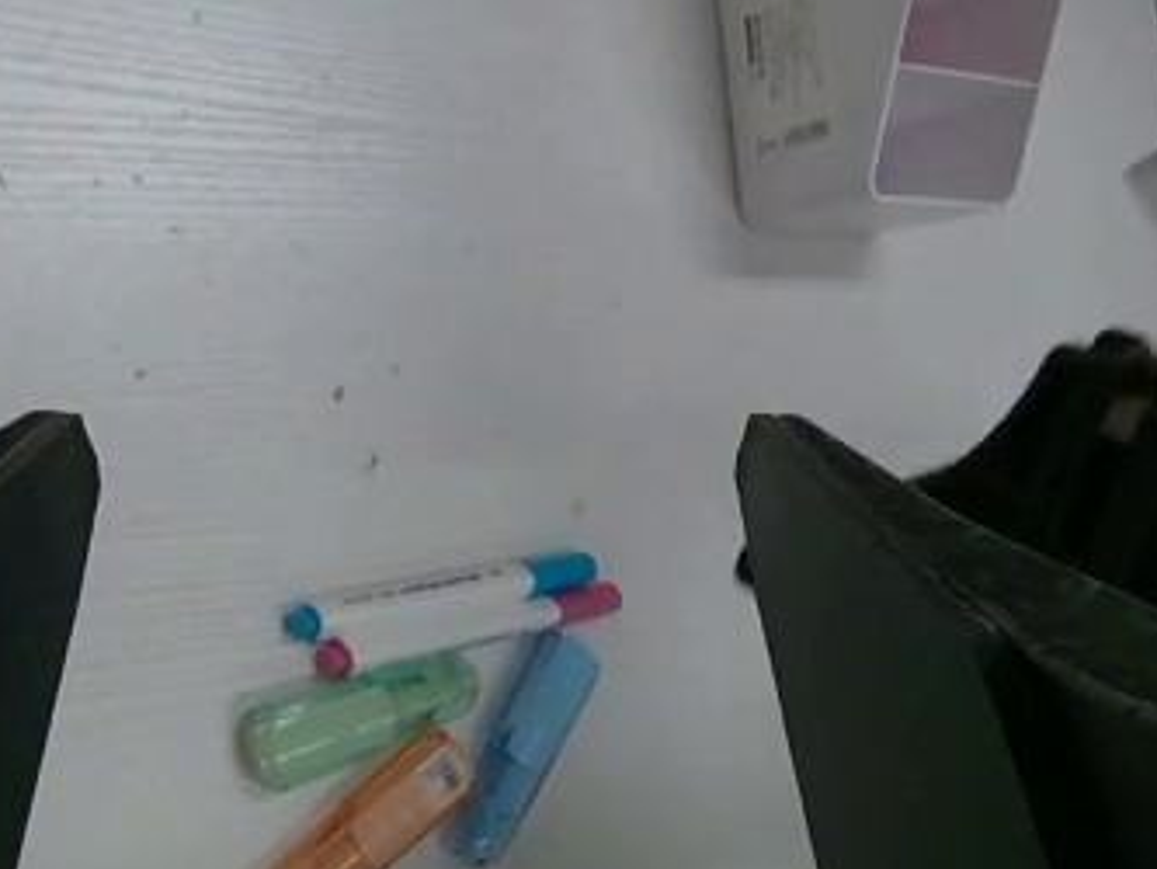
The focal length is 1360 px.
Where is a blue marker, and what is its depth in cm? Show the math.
Pixel: (561, 672)
Endpoints: (462, 859), (575, 644)
Apparent size = sqrt((575 - 462)**2 + (859 - 644)**2) = 243 px
Actual size ~ 8.2 cm
Distance = focal length * actual size / apparent size = 1360 * 8.2 / 243 = 45.9 cm
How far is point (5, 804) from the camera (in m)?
0.121
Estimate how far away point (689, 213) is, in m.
0.566
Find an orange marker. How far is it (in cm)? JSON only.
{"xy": [429, 776], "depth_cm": 44.7}
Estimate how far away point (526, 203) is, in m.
0.521
